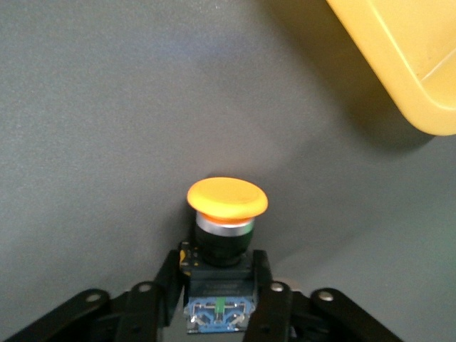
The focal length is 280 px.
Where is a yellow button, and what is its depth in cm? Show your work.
Pixel: (225, 199)
Edges: (187, 200), (267, 200)
Size in the image = 267 - 187 = 80 px
Physical size ≈ 3.8 cm
Distance = focal length × physical size / size in the image = 280 × 3.8 / 80 = 13.3 cm
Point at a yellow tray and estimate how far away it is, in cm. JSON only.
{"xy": [404, 37], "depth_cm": 14.6}
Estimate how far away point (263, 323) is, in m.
0.09
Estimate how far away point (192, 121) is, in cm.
14.2
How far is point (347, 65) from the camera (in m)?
0.15
